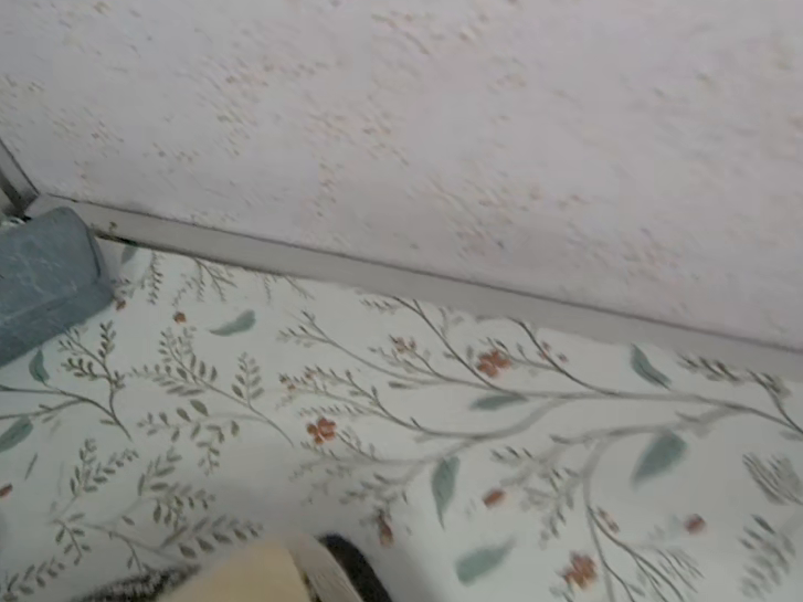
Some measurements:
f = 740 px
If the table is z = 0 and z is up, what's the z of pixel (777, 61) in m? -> 0.13 metres
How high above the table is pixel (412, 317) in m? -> 0.00 metres
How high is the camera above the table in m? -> 0.31 metres
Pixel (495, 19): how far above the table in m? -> 0.14 metres
